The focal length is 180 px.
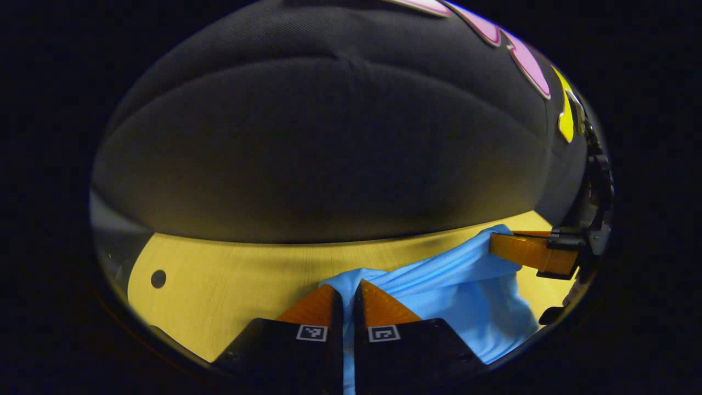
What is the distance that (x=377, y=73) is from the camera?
0.082m

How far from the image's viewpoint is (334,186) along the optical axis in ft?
0.509

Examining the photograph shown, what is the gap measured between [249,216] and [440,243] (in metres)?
0.294

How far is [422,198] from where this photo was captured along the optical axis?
0.195m

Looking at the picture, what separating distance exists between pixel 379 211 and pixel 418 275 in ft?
0.305

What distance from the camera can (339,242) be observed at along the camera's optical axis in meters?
0.260

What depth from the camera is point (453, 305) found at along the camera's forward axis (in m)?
0.157

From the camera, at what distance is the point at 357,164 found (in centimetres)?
13.8

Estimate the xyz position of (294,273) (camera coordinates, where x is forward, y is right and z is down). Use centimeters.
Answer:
(21.0, -8.0, 11.0)

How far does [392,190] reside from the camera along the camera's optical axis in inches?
6.75

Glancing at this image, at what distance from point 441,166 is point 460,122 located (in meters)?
0.053

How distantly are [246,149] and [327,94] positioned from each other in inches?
2.82

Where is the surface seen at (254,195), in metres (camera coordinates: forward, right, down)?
(0.146, -0.093, -0.006)

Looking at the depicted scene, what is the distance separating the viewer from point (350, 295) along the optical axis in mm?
114

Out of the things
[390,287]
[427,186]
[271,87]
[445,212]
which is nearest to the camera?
[271,87]

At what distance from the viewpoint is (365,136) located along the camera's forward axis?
4.64 inches

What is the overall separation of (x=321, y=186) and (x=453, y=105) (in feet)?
0.450

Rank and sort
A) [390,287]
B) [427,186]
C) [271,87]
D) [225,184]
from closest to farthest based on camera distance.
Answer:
[271,87]
[225,184]
[390,287]
[427,186]

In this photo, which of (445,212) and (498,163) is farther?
(445,212)

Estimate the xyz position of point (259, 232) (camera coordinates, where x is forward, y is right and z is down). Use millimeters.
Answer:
(206, -125, 47)

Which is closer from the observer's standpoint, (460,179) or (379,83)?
(379,83)

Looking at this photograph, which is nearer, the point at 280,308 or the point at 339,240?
the point at 280,308

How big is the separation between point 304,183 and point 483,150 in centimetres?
18.3
